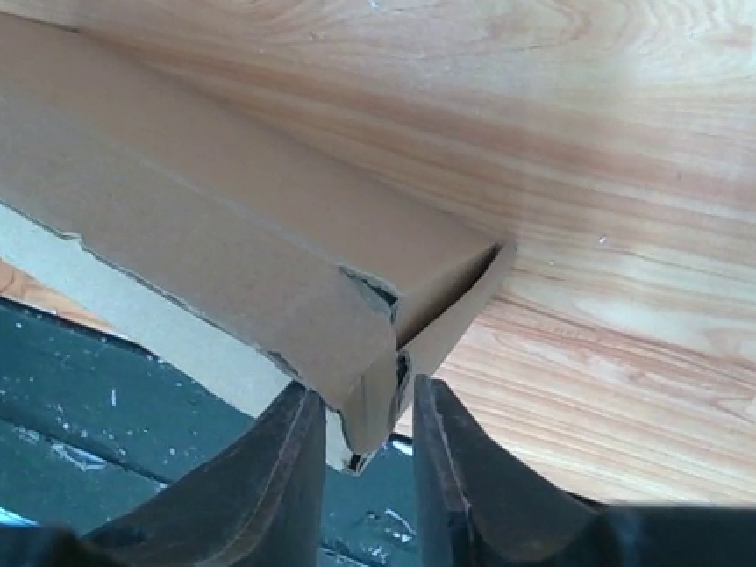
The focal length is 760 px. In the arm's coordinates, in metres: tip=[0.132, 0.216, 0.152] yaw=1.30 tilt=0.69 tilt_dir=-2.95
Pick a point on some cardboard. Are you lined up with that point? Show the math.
Cardboard: pixel (279, 272)
Going straight down, the gripper lands at: (337, 399)
Error right in the picture ≈ -0.018 m
Error up in the picture ≈ 0.022 m
Picture right, in the arm's axes = (cos(yaw), sin(yaw)) = (cos(1.30), sin(1.30)) = (0.267, 0.964)
Picture up, in the arm's axes = (-sin(yaw), cos(yaw)) = (-0.964, 0.267)
Move = error right × picture right + error up × picture up = -0.018 × (0.267, 0.964) + 0.022 × (-0.964, 0.267) = (-0.026, -0.011) m
Target = tip + move = (0.132, 0.216) + (-0.026, -0.011) = (0.106, 0.205) m
Distance to move = √((-0.026)² + (-0.011)²) = 0.028 m
Lined up (within 0.02 m)? 0.028 ≥ 0.02, so no
